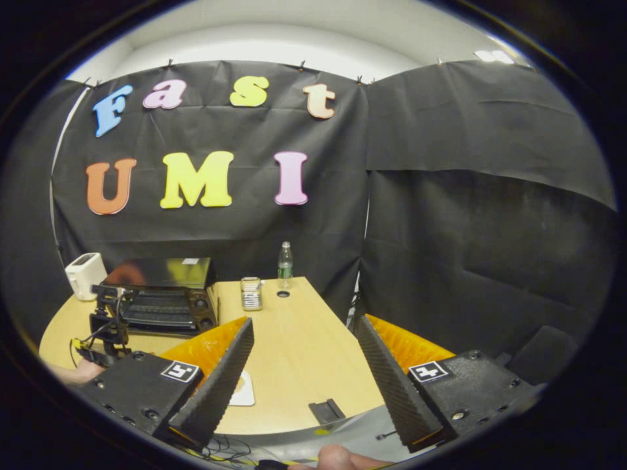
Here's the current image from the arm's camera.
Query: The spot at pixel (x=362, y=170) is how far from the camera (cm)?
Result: 115.9
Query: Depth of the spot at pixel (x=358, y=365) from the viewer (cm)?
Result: 42.7
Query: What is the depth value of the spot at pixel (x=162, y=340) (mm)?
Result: 410
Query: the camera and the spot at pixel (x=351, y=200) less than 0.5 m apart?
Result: No.
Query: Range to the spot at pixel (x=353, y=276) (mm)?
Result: 1339
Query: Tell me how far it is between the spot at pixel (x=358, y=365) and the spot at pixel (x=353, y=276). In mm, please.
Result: 926
